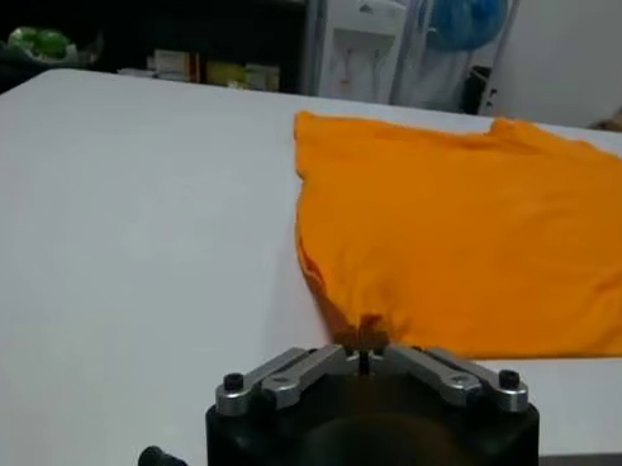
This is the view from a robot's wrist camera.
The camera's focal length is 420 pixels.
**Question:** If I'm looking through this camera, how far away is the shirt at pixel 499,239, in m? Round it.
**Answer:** 0.38

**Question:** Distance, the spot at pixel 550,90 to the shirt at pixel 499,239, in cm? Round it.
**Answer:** 216

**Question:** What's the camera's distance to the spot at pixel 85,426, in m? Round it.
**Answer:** 0.21

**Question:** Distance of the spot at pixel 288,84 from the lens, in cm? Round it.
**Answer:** 189

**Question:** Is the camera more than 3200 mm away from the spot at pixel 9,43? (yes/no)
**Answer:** no

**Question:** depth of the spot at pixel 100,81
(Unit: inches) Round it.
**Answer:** 25

